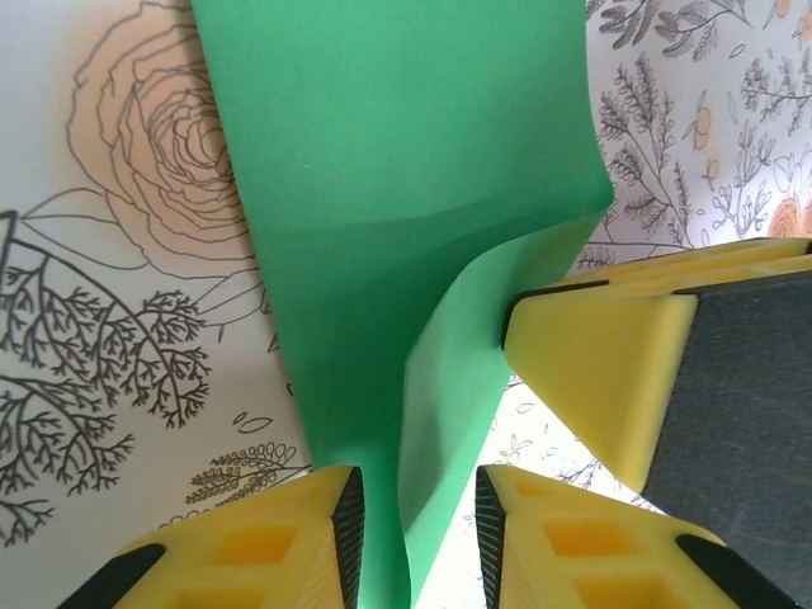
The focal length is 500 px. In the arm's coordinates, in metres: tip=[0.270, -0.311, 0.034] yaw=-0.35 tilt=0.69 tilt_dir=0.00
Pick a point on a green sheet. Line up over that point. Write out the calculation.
Green sheet: pixel (410, 136)
Going straight down, the gripper lands at: (370, 450)
Offset right in the image ≈ 0.011 m
Offset up in the image ≈ 0.065 m
Image right, in the arm's axes = (cos(yaw), sin(yaw)) = (cos(-0.35), sin(-0.35)) = (0.939, -0.343)
Image up, in the arm's axes = (-sin(yaw), cos(yaw)) = (0.343, 0.939)
Move = offset right * image right + offset up * image up = 0.011 * (0.939, -0.343) + 0.065 * (0.343, 0.939) = (0.033, 0.057) m
New position = tip + move = (0.270, -0.311) + (0.033, 0.057) = (0.303, -0.254) m
Distance to move = sqrt(0.033^2 + 0.057^2) = 0.066 m
Already lined up (within 0.02 m)? 0.066 >= 0.02, so no
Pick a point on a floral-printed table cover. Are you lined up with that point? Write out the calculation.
Floral-printed table cover: pixel (147, 412)
Going straight down, the gripper lands at: (370, 450)
Offset right in the image ≈ -0.040 m
Offset up in the image ≈ 0.020 m
Image right, in the arm's axes = (cos(yaw), sin(yaw)) = (cos(-0.35), sin(-0.35)) = (0.939, -0.343)
Image up, in the arm's axes = (-sin(yaw), cos(yaw)) = (0.343, 0.939)
Move = offset right * image right + offset up * image up = -0.040 * (0.939, -0.343) + 0.020 * (0.343, 0.939) = (-0.031, 0.033) m
New position = tip + move = (0.270, -0.311) + (-0.031, 0.033) = (0.239, -0.278) m
Distance to move = sqrt((-0.031)^2 + 0.033^2) = 0.045 m
Lined up (within 0.02 m)? 0.045 >= 0.02, so no
